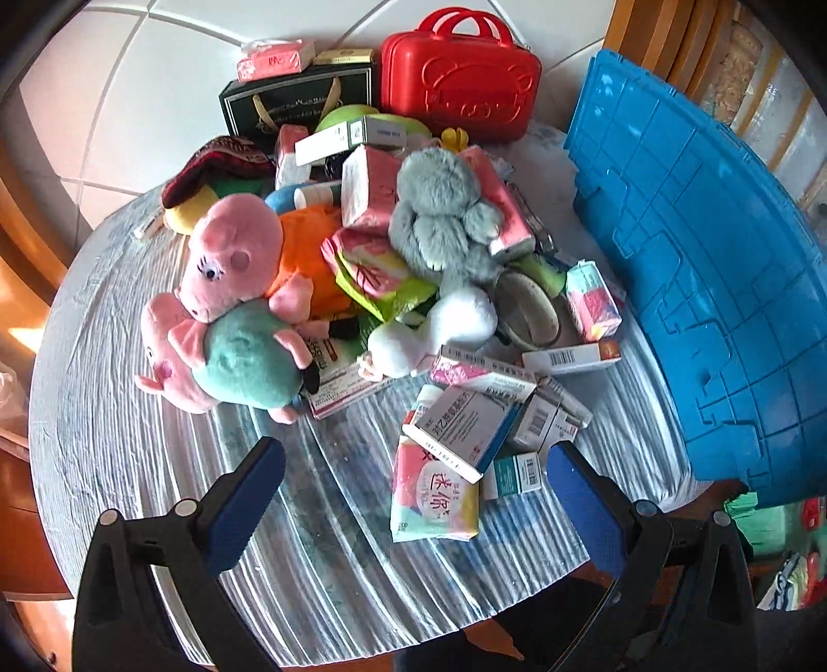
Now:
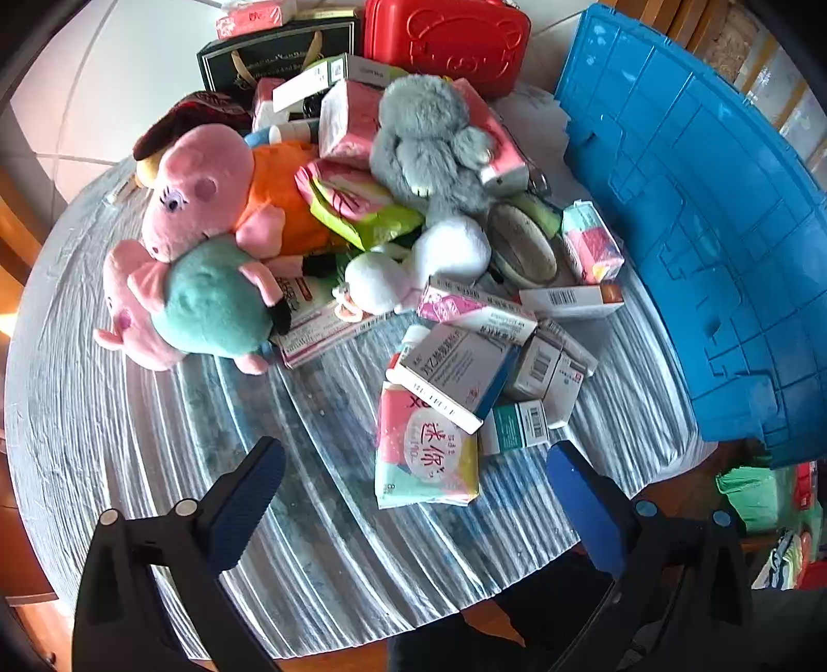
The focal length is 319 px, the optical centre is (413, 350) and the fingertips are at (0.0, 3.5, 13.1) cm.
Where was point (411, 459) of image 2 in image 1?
[422, 502]
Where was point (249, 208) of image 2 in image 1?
[280, 277]
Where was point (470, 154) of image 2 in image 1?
[480, 231]
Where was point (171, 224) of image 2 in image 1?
[210, 291]
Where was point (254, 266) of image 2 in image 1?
[286, 333]
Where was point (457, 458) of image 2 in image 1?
[461, 503]
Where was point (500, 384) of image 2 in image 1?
[500, 439]
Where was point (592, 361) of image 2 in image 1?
[586, 414]
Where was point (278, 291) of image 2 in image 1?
[309, 355]
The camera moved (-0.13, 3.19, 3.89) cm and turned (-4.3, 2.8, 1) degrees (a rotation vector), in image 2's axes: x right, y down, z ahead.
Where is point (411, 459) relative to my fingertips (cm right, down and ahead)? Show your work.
Match in image 1: (422, 502)
Lens distortion: too large to triangulate
Depth ≈ 21.0 cm
Right of the camera ≈ -0.1 cm
Down from the camera ≈ 7.5 cm
From the fingertips = (right, down, depth) − fingertips = (-0.1, 7.5, 21.0) − (0.0, 3.5, 13.1) = (-0.1, 4.0, 7.9) cm
Would the fingertips close on that exact spot? no
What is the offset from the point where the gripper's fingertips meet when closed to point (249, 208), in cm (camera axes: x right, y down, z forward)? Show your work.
Match in image 1: (280, 277)
Lens distortion: too large to triangulate
Depth ≈ 21.6 cm
Right of the camera ≈ -13.3 cm
Down from the camera ≈ -11.6 cm
From the fingertips = (right, down, depth) − fingertips = (-13.3, -11.6, 21.6) − (0.0, 3.5, 13.1) = (-13.3, -15.1, 8.5) cm
Would the fingertips close on that exact spot? no
